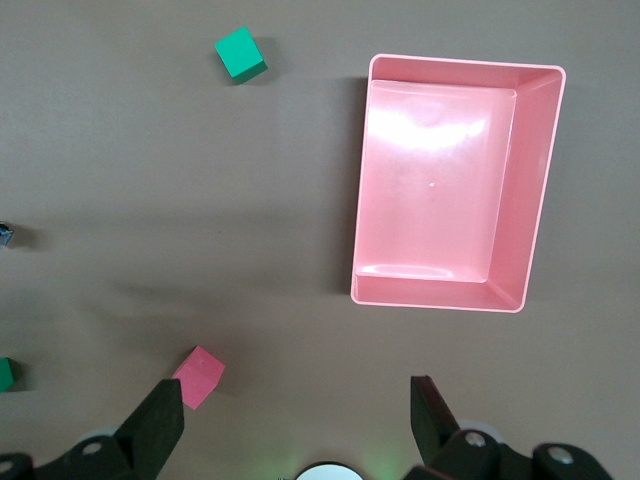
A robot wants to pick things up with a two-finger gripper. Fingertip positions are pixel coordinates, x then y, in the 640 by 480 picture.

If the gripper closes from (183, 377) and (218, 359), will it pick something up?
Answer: Yes

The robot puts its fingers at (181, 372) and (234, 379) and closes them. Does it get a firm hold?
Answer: Yes

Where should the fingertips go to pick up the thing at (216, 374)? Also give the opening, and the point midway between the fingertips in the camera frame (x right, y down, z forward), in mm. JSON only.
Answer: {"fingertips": [[176, 359], [223, 385]], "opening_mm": 88, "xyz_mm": [-202, 216, 635]}

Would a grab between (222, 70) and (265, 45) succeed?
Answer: Yes

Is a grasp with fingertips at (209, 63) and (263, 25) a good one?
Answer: Yes

